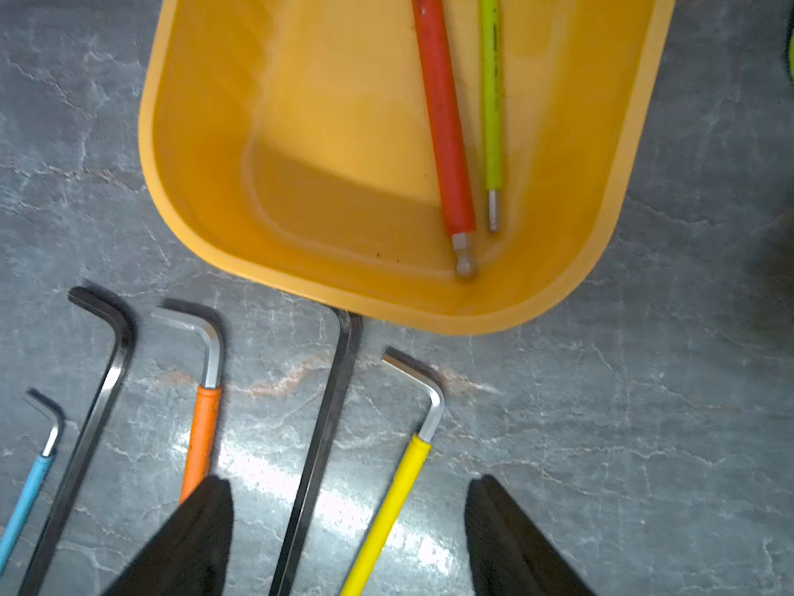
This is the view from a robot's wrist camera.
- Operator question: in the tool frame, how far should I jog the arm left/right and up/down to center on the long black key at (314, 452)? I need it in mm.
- Left by 14mm / down by 72mm.
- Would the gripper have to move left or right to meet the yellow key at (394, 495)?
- Right.
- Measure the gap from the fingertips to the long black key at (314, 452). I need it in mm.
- 107mm.
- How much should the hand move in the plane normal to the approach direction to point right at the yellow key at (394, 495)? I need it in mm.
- Right by 24mm / down by 83mm.
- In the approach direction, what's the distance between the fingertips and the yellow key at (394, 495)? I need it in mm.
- 64mm.
